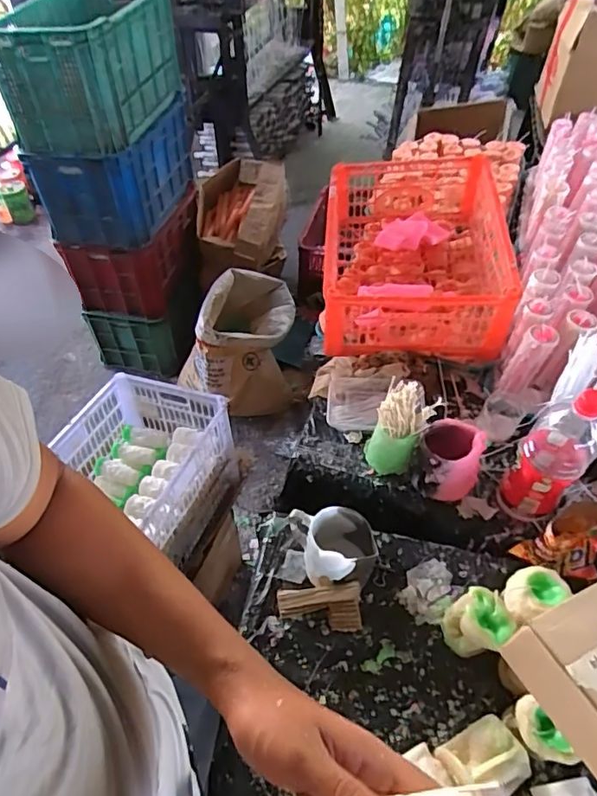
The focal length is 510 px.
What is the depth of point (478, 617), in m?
0.63
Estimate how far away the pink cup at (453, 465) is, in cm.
79.0
